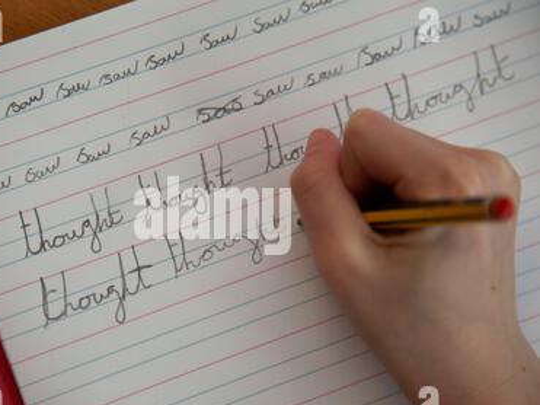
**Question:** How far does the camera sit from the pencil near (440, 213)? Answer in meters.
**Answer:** 0.322 meters

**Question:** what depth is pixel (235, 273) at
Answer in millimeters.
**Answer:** 417 millimeters

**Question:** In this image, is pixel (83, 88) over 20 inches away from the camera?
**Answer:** no

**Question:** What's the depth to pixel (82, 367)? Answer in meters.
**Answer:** 0.414 meters

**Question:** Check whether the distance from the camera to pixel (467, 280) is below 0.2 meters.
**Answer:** no

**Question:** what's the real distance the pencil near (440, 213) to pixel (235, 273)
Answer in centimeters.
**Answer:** 12.2 centimeters

